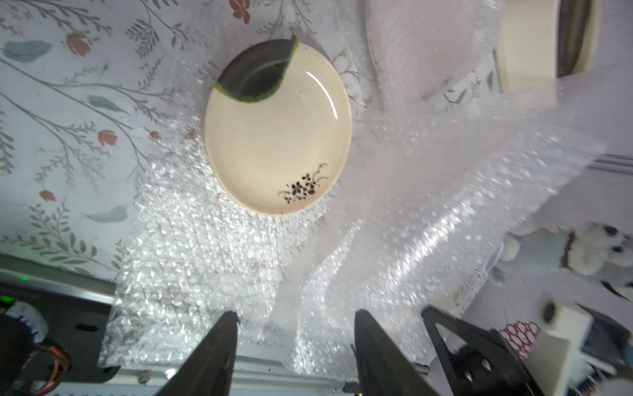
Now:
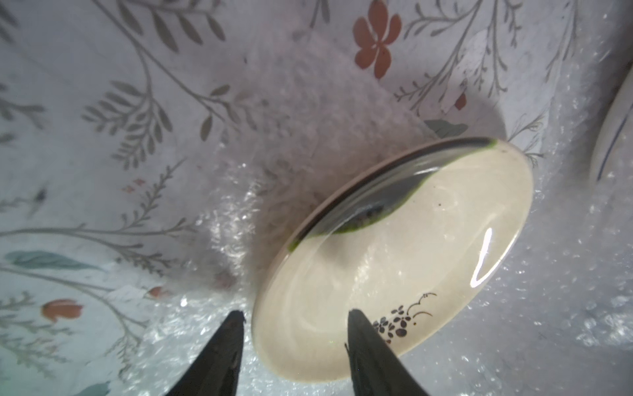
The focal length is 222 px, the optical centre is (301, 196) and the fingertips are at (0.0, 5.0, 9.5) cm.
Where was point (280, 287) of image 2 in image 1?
[214, 127]
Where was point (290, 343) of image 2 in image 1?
[236, 182]
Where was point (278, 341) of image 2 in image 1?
[228, 177]
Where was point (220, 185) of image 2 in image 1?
[182, 71]
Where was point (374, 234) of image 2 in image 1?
[268, 109]
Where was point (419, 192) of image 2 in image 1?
[285, 82]
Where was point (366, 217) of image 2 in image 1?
[258, 93]
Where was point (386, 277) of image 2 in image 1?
[287, 143]
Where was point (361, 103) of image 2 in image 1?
[242, 35]
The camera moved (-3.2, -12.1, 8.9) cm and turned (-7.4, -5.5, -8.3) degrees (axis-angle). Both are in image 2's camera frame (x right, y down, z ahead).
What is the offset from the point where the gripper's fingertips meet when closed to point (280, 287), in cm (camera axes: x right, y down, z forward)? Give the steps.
In image 1: (214, 127)
Lens distortion: small
Without the rotation = (214, 127) rotated by (7.4, 5.5, 8.3) degrees = (247, 86)
Shift in y = 86 − 287 = -201 px
Pixels from centre = 86 − 196 = -110 px
Depth = (focal length × move down − pixels from centre × move ahead) ÷ shift = (222 × (-12.1) − (-110) × 8.9) ÷ (-201) = (-2686.2 − (-979)) ÷ (-201) = -1707.2 ÷ (-201) = 8.5 cm
Right of the camera ≈ -0.8 cm
Down from the camera ≈ 3.3 cm
From the fingertips = (right, down, depth) − fingertips = (-0.8, 3.3, 8.5) − (0.0, 5.0, 9.5) = (-0.8, -1.7, -1.0) cm
Between the fingers? no
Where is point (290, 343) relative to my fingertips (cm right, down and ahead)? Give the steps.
In image 1: (236, 182)
Lens distortion: small
Without the rotation = (236, 182) rotated by (7.4, 5.5, 8.3) degrees = (262, 146)
Shift in y = 146 − 343 = -197 px
Pixels from centre = 146 − 196 = -50 px
Depth = (focal length × move down − pixels from centre × move ahead) ÷ shift = (222 × (-12.1) − (-50) × 8.9) ÷ (-197) = (-2686.2 − (-445)) ÷ (-197) = -2241.2 ÷ (-197) = 11.4 cm
Right of the camera ≈ -0.6 cm
Down from the camera ≈ 7.1 cm
From the fingertips = (right, down, depth) − fingertips = (-0.6, 7.1, 11.4) − (0.0, 5.0, 9.5) = (-0.6, 2.1, 1.9) cm
Between the fingers? no
